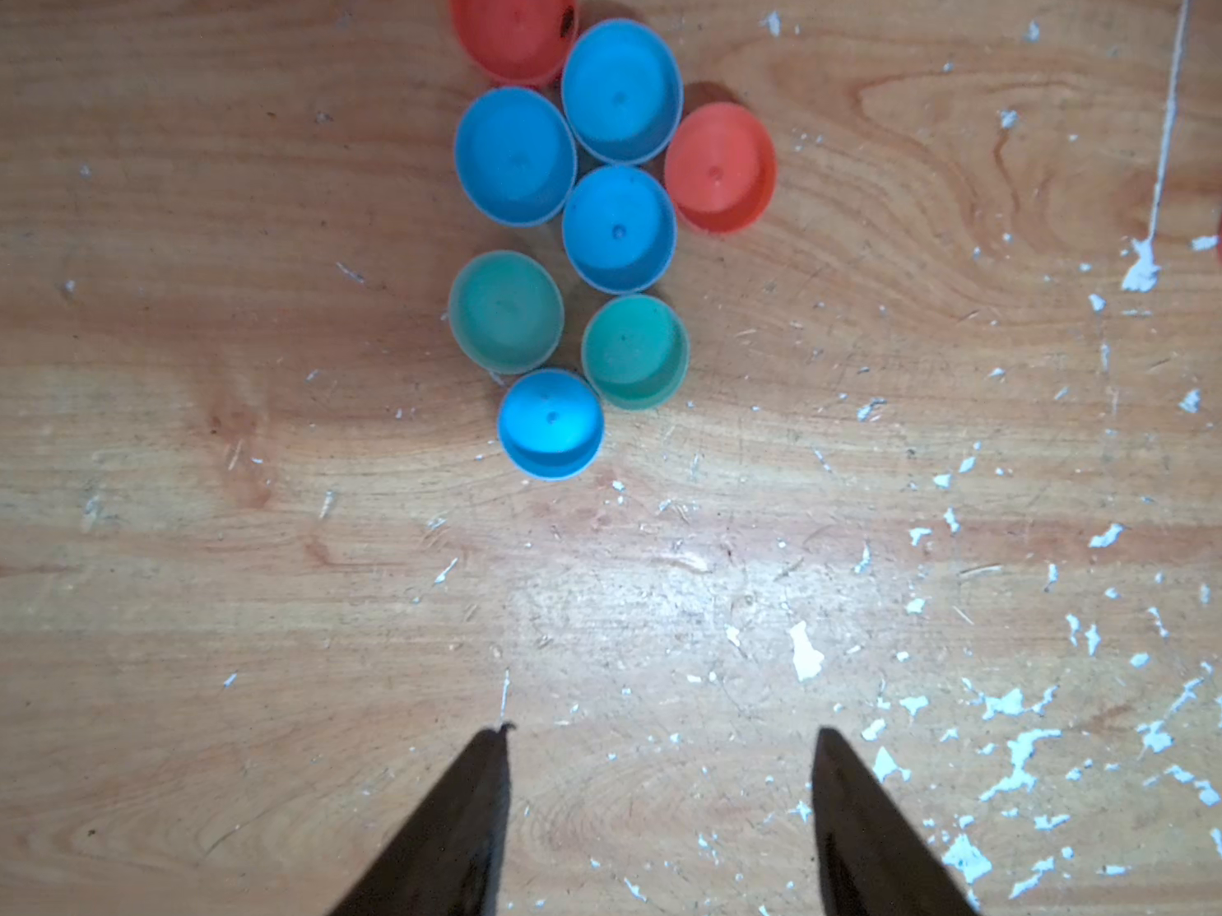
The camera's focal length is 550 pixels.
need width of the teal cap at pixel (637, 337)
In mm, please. Approximately 27 millimetres.
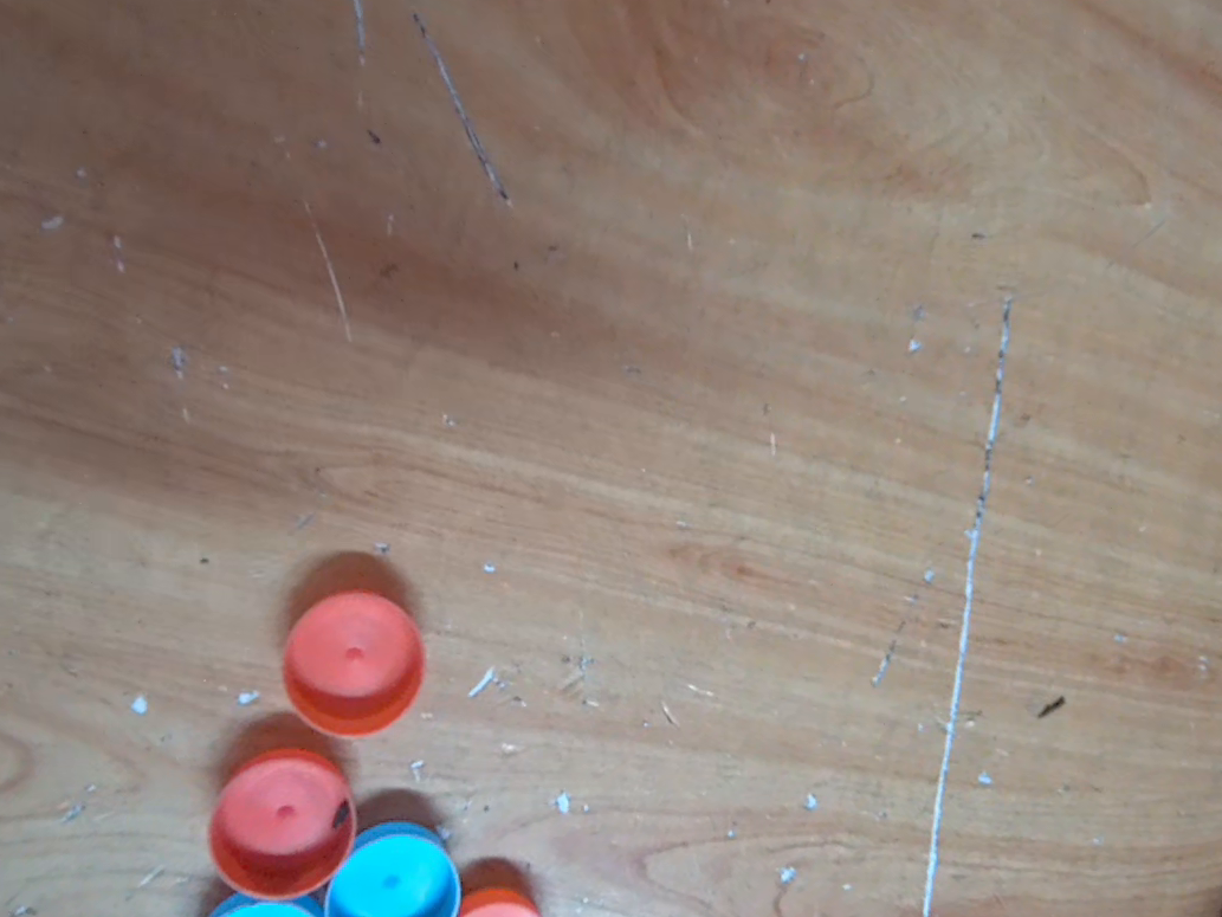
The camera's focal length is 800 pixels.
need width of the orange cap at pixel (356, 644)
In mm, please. Approximately 27 millimetres.
